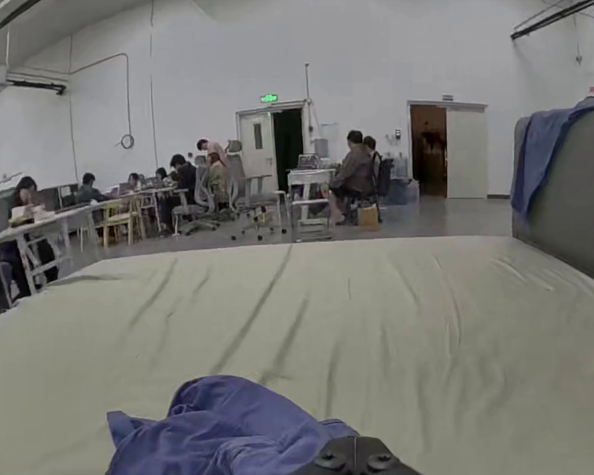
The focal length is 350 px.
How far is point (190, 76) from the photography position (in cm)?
702.0

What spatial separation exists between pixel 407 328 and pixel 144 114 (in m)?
8.231

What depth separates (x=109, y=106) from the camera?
734.9 cm

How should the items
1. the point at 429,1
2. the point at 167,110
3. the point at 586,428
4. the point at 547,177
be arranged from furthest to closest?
the point at 167,110
the point at 429,1
the point at 547,177
the point at 586,428

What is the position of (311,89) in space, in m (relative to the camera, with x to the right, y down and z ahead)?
(0.210, -3.041, 6.786)

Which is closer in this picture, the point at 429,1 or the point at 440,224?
the point at 440,224

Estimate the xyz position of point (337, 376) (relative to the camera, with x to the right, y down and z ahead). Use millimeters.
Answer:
(58, 209, 493)

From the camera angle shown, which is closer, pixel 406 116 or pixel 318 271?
pixel 318 271

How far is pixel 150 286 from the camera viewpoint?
1043mm

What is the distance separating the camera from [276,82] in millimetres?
6847

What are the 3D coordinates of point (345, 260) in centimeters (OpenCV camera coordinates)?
(15.5, 7.2, 110.2)

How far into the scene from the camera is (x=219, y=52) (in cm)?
684.1

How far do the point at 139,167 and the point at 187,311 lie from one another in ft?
25.530

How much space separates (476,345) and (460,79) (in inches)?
291.14

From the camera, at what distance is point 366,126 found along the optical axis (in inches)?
267.55

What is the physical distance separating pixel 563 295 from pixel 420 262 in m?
0.441

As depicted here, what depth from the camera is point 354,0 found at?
6240 millimetres

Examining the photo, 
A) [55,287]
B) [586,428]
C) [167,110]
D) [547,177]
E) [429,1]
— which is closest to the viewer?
[586,428]

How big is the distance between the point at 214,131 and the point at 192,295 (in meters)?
6.920

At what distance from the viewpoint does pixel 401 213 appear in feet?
17.245

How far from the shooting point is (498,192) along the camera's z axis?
6.655m

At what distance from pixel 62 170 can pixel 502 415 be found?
10044 mm

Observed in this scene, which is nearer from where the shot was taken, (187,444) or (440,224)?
(187,444)
